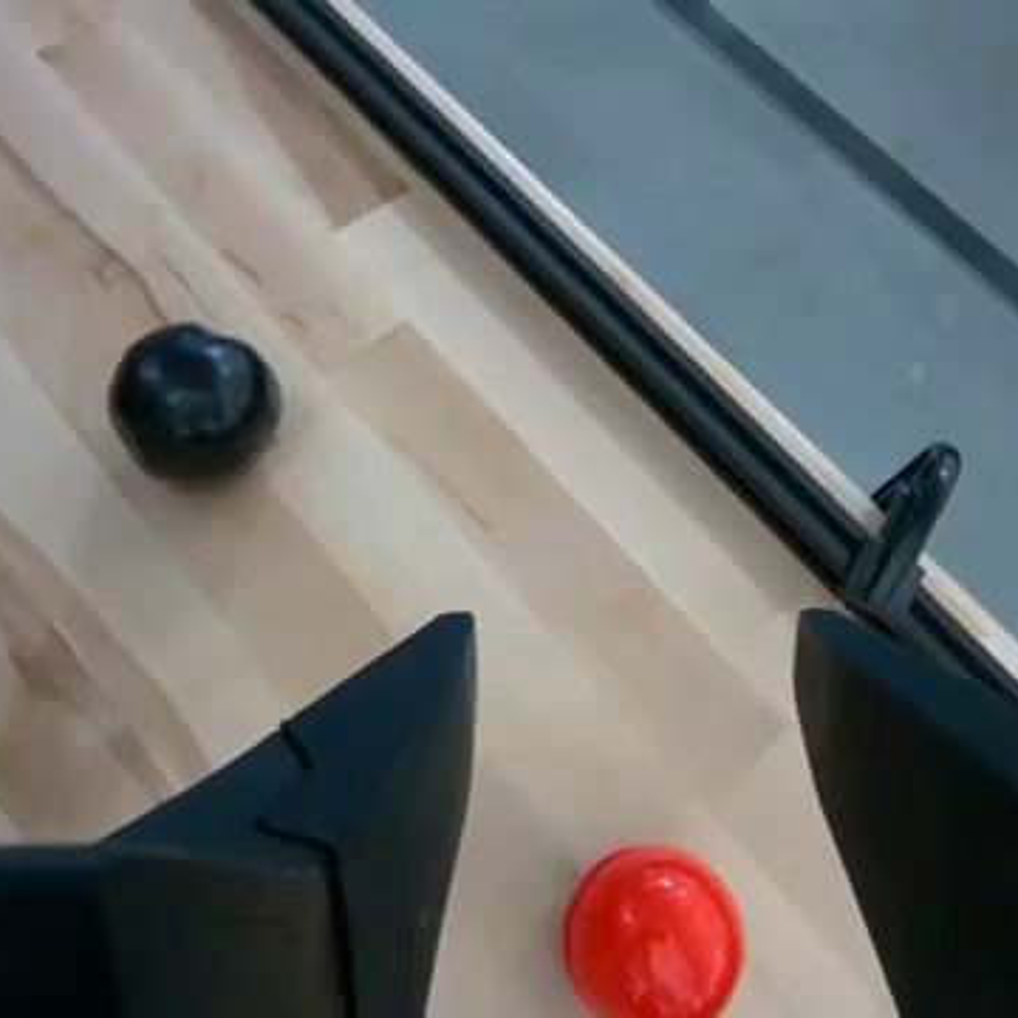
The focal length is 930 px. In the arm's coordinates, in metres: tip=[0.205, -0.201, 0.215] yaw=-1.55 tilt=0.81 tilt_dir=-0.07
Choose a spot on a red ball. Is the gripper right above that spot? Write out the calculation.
Red ball: at (651, 931)
Spot straight below the gripper: (535, 848)
Gap right in the picture ≈ 0.032 m
Gap up in the picture ≈ -0.027 m
Picture right, in the arm's axes = (cos(yaw), sin(yaw)) = (cos(-1.55), sin(-1.55)) = (0.021, -1.000)
Picture up, in the arm's axes = (-sin(yaw), cos(yaw)) = (1.000, 0.021)
Move = gap right · picture right + gap up · picture up = 0.032 · (0.021, -1.000) + (-0.027) · (1.000, 0.021) = (-0.026, -0.033) m
Target = tip + move = (0.205, -0.201) + (-0.026, -0.033) = (0.179, -0.234) m
Distance to move = √((-0.026)² + (-0.033)²) = 0.042 m
Lined up (within 0.02 m)? 0.042 ≥ 0.02, so no
